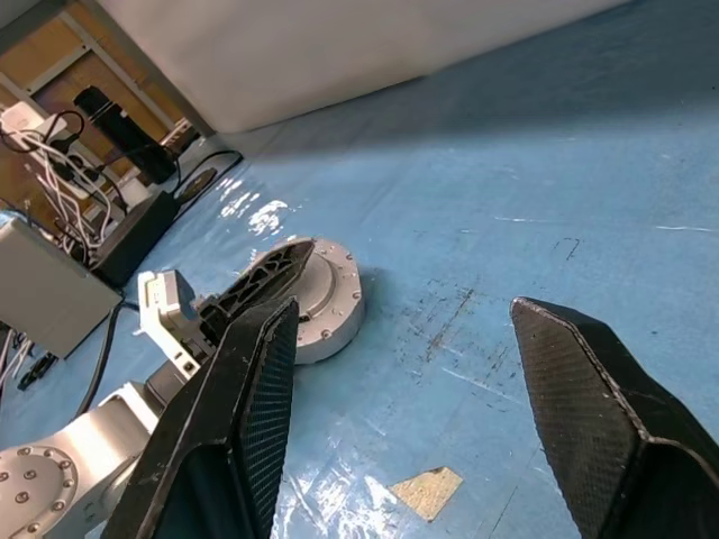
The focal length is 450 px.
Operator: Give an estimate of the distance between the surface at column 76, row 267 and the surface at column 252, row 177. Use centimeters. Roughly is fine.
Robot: 28 cm
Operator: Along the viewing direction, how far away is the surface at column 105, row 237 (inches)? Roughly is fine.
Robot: 32 in
